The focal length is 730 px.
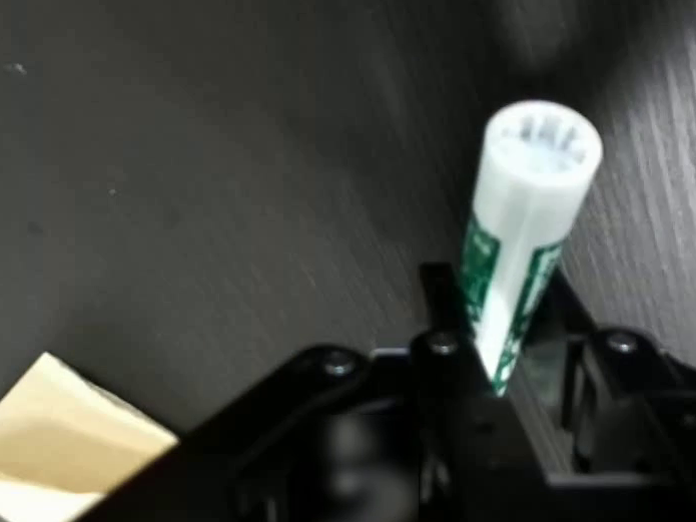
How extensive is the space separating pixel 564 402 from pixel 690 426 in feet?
0.143

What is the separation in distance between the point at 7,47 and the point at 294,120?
69 mm

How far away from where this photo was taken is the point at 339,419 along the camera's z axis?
0.115 metres

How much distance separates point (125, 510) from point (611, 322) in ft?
0.466

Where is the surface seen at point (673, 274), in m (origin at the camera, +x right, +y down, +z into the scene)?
(0.080, 0.003, 0.181)

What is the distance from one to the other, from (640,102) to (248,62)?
0.279 ft

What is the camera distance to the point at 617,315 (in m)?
0.192

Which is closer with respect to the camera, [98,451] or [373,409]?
[373,409]

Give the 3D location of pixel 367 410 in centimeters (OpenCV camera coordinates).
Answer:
(0.3, 2.4, 11.9)

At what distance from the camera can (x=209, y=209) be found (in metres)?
0.192

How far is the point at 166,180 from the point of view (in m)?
0.188

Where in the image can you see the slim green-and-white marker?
(530, 215)

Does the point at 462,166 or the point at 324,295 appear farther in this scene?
the point at 324,295

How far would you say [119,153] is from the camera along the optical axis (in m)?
0.185

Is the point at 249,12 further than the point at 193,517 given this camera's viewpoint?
Yes

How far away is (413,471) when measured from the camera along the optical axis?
0.122 meters

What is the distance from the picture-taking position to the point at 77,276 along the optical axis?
0.216 m

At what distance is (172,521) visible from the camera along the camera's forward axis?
0.088m
